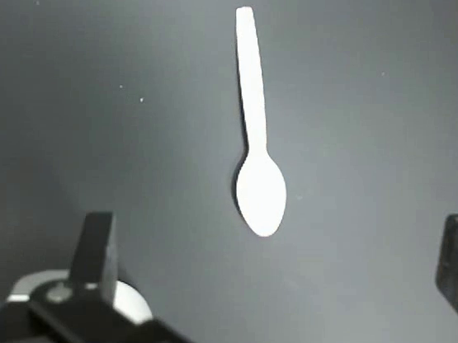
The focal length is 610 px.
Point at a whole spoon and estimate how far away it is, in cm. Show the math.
Location: (254, 130)
Edge pixels: (245, 6), (264, 236)
Size in pixels = sqrt((264 - 245)**2 + (236 - 6)**2) = 231 px
True size ~ 15.0 cm
Distance = focal length * true size / size in pixels = 610 * 15.0 / 231 = 39.6 cm
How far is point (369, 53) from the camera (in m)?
0.389
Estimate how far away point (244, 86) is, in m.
0.385
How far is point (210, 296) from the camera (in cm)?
41.7
